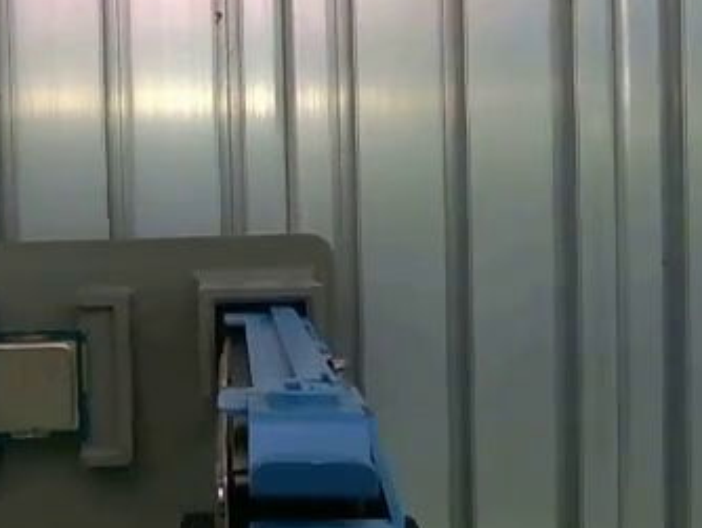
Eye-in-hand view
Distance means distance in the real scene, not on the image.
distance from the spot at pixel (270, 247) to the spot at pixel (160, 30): 0.086 m
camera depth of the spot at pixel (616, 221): 0.319 m
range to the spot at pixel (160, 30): 0.286 m
